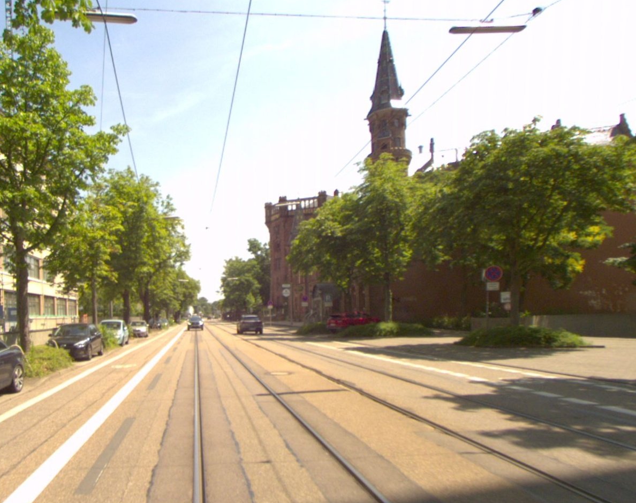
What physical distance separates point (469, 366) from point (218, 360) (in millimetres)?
8013

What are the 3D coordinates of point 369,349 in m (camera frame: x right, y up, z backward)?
(1.99, -4.30, -21.95)

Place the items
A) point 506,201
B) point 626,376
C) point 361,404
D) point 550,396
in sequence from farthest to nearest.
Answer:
1. point 506,201
2. point 626,376
3. point 550,396
4. point 361,404

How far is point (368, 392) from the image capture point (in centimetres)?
1003

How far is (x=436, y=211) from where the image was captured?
2194 cm

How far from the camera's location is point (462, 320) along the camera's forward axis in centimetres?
3459

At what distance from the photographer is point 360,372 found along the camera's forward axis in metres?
13.1

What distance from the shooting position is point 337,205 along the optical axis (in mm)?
34501

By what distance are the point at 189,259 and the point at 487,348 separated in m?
34.8

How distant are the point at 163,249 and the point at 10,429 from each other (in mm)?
30055

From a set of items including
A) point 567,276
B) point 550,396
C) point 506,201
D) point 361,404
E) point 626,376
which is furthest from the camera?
point 567,276

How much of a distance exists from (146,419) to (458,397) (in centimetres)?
583

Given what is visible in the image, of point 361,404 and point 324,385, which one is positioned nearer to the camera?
point 361,404

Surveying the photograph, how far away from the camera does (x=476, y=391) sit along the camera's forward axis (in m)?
10.5

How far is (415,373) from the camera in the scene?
43.2ft

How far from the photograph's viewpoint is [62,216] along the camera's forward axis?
13959 mm

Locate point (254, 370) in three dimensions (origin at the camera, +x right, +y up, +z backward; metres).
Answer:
(-1.91, -3.45, -13.94)

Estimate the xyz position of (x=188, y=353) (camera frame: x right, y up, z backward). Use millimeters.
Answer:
(-5717, -4395, -20403)

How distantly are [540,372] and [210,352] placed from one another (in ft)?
40.7

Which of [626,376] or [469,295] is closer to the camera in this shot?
[626,376]

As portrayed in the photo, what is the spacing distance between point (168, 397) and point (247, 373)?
4350 millimetres

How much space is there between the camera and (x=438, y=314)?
43203mm

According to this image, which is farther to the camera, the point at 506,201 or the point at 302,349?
the point at 302,349
